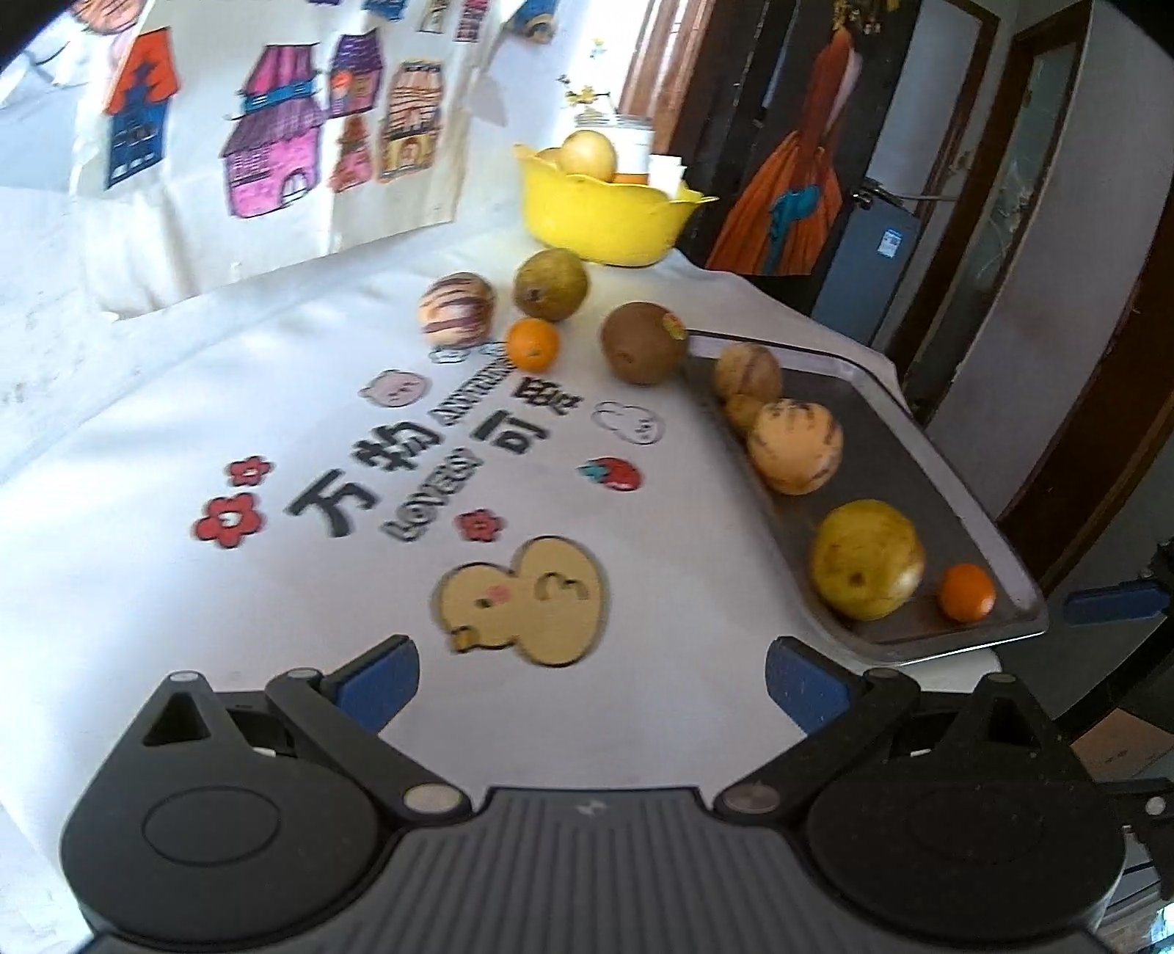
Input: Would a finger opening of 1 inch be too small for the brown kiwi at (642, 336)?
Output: yes
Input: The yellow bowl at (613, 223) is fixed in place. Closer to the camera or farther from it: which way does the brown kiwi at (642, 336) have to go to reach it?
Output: farther
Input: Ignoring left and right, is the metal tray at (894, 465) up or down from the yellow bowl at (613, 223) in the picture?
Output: down
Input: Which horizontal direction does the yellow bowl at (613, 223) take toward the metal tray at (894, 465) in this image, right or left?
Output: right
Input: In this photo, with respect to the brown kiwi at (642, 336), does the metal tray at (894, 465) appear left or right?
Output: right
